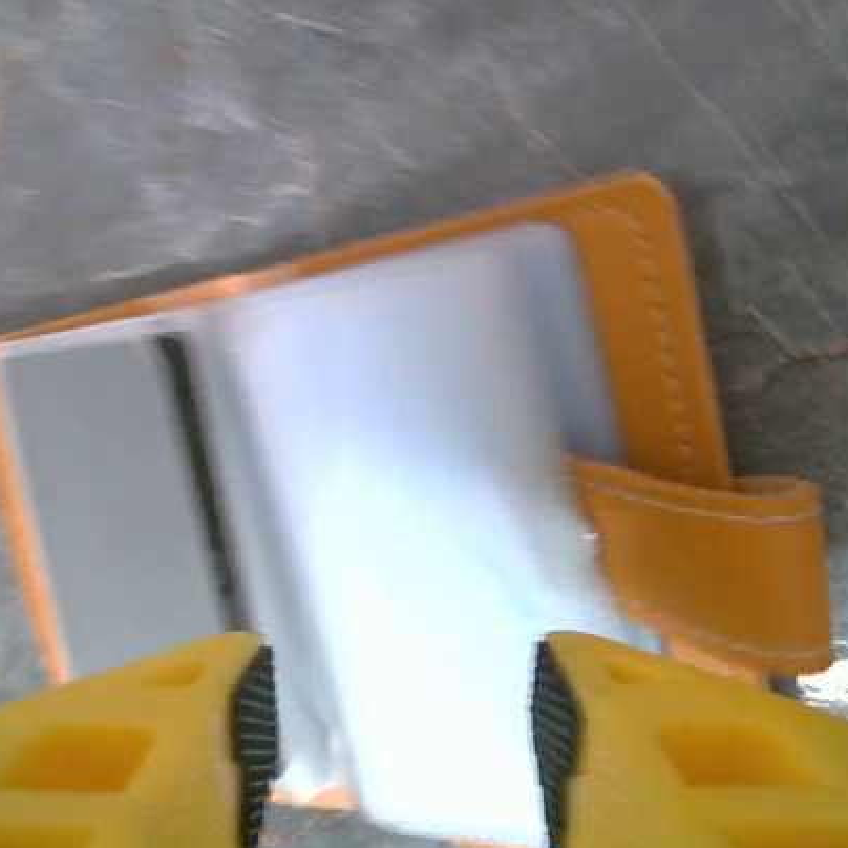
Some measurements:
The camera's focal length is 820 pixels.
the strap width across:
2.8 cm
